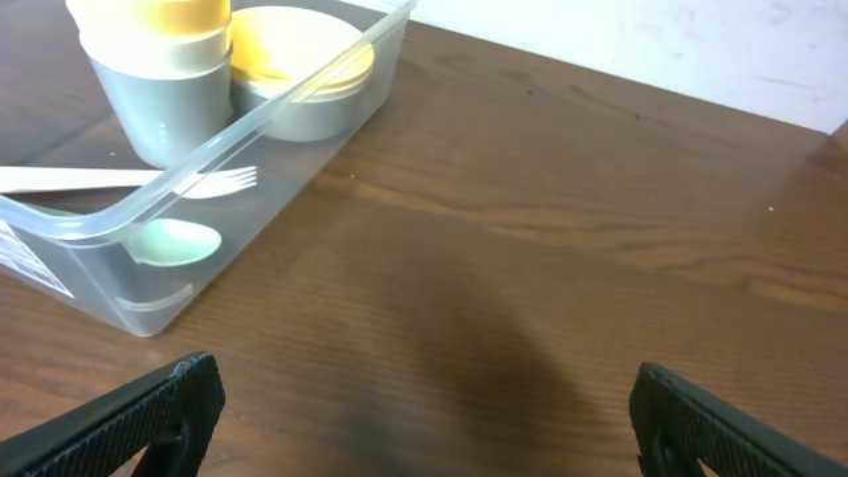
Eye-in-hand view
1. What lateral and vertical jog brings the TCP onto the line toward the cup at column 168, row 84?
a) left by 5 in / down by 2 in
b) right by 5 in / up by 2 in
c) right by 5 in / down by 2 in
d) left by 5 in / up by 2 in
d
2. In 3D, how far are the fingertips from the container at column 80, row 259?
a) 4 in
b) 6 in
b
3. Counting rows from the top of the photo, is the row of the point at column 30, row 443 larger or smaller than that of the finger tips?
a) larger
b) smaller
a
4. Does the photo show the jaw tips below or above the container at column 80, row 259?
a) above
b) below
b
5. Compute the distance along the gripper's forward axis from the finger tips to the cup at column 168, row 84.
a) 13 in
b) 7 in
b
